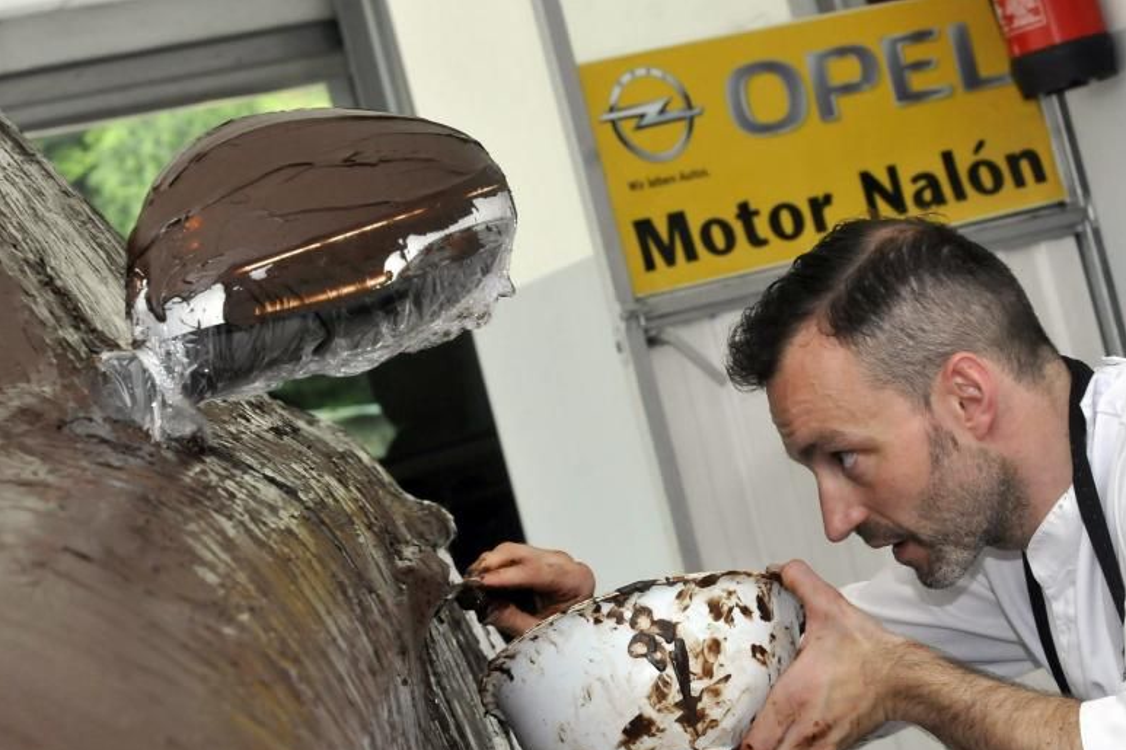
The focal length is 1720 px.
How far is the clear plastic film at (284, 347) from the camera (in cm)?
110.0
